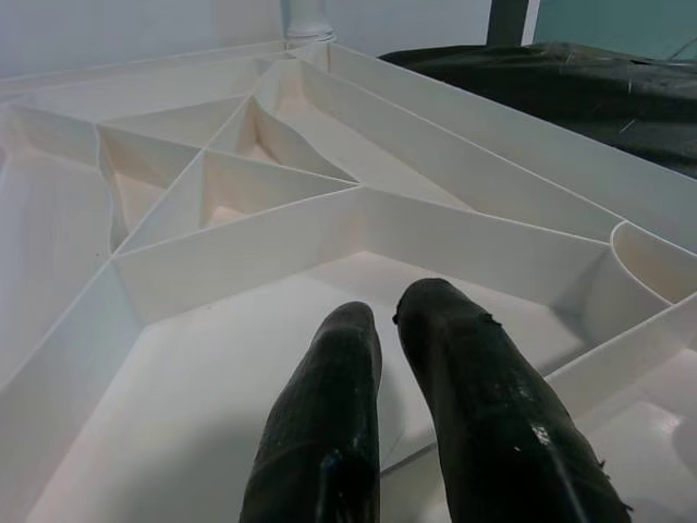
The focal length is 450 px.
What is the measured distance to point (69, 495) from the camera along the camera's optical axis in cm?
11.8

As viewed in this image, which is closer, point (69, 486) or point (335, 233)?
point (69, 486)

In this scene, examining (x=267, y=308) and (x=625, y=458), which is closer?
(x=625, y=458)

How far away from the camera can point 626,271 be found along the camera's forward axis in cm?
14.8

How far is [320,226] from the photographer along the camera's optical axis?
0.184 m

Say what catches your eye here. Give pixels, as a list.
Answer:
- ribs [251, 185]

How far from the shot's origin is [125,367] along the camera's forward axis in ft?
0.506

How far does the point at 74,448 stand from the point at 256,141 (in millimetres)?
211

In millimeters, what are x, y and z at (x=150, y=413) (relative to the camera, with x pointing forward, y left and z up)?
(138, 63, -48)

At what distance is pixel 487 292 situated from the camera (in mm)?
175

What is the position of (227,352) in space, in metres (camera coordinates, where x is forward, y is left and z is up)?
(0.158, 0.045, -0.033)

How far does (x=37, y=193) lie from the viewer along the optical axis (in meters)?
0.251

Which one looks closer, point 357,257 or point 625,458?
point 625,458

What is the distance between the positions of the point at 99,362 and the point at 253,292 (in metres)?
0.060

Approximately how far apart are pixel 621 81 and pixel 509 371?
1.188 ft

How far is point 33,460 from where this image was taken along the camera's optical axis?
0.387ft

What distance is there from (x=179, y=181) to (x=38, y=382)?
10.8cm

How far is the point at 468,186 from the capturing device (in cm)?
22.7
